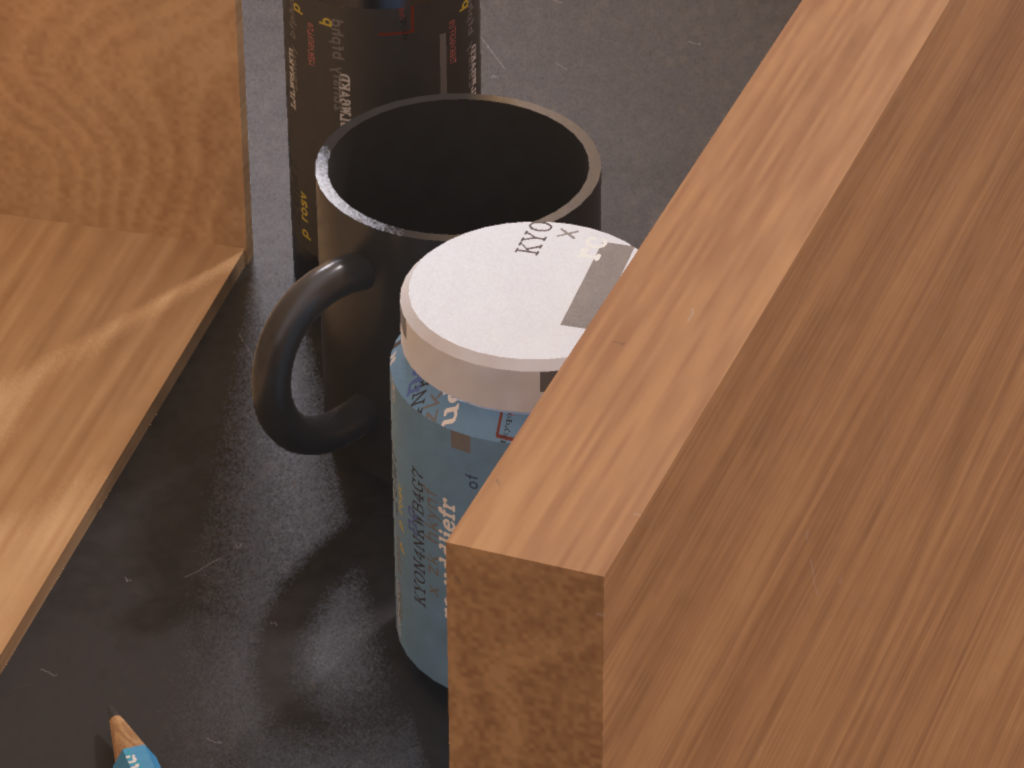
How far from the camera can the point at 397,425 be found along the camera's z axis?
3.264 feet

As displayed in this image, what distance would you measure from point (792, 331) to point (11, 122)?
636 mm

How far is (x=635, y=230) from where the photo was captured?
1198 mm

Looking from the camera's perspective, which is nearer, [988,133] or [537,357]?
[988,133]

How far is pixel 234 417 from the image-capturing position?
3.684ft

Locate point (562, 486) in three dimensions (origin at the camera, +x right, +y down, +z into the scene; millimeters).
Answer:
(6, 12, 522)

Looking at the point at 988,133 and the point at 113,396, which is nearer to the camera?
the point at 988,133

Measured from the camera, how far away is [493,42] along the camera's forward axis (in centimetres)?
128.6

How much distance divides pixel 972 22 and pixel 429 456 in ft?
1.191

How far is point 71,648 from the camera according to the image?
1.041m

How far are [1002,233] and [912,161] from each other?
7.6cm

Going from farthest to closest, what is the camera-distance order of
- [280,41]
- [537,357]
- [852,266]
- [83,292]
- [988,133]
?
[280,41] → [83,292] → [537,357] → [988,133] → [852,266]

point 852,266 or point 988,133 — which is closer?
point 852,266

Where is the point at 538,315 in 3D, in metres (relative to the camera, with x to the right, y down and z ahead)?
(0.006, -0.016, 0.977)

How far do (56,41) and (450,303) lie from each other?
22.2 centimetres

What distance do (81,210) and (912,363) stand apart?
574mm

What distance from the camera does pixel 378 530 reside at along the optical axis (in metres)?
1.081

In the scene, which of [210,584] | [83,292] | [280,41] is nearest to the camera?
[210,584]

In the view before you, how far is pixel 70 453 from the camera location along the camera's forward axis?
3.611 ft

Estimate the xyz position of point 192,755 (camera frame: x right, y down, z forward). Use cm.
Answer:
(-7.5, 8.7, 100.7)

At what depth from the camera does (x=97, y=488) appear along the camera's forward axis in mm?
1088

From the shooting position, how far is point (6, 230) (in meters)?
1.190

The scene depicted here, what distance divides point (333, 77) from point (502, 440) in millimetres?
184
